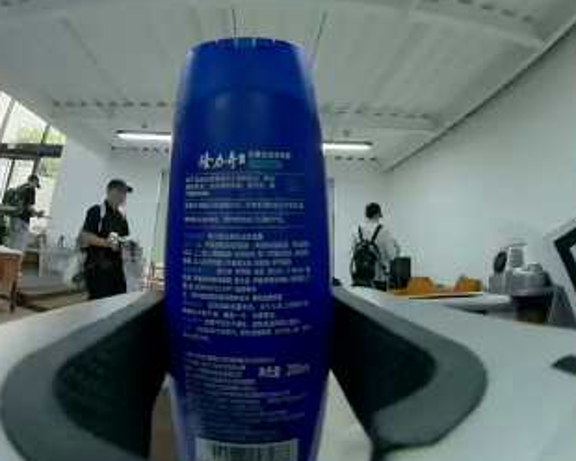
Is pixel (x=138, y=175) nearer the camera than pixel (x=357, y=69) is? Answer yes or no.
no
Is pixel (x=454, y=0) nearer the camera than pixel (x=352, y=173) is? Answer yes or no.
yes
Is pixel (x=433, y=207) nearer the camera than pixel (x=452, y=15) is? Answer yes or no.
no
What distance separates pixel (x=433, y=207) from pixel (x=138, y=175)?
5.23 metres
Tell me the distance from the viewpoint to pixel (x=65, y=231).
4.60 metres
